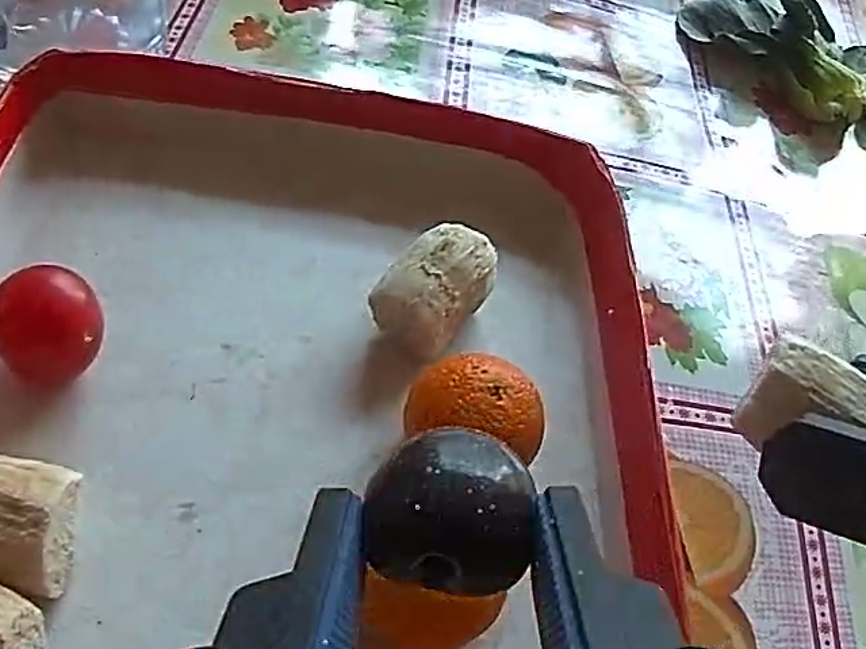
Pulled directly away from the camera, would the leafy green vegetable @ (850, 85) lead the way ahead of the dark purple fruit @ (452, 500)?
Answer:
yes
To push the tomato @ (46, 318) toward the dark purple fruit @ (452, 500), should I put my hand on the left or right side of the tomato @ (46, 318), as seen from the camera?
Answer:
left
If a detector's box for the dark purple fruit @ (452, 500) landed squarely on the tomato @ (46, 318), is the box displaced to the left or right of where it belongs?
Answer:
left
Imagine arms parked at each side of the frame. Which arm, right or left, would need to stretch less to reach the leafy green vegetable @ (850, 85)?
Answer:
right
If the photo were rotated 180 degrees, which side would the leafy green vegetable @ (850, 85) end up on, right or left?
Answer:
left
